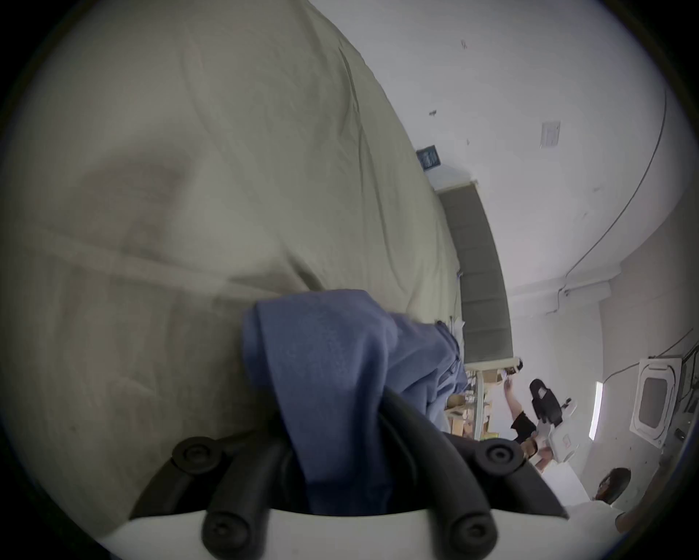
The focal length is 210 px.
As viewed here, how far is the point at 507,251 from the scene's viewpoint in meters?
2.099

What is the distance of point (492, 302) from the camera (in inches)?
36.86

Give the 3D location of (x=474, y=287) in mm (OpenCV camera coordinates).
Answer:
(686, 39, 1010)

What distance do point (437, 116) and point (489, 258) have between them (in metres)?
0.840

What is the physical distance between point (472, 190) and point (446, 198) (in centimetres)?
20.3

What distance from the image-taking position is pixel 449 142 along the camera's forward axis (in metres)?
0.958

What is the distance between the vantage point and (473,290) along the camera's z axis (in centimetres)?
100.7

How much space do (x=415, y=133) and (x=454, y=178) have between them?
48.9 centimetres

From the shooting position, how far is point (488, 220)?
3.527ft

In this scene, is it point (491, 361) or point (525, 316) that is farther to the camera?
point (525, 316)

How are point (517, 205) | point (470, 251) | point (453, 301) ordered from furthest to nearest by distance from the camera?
1. point (517, 205)
2. point (470, 251)
3. point (453, 301)

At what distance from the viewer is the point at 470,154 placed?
1.010m

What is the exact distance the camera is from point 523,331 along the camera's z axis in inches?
133.11

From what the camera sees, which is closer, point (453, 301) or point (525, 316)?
point (453, 301)

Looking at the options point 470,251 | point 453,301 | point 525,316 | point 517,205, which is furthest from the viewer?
point 525,316

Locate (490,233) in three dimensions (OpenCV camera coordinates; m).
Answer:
(0.845, -0.287, 1.039)

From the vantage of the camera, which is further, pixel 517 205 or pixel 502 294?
pixel 517 205

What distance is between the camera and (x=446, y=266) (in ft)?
2.489

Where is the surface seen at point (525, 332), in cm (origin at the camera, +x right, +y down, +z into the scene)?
(382.8, 112.8, 334.6)

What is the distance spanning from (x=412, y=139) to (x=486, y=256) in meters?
0.796

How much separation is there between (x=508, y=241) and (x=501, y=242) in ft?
0.279

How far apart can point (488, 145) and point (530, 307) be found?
4298mm

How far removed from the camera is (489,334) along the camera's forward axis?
89.7 cm
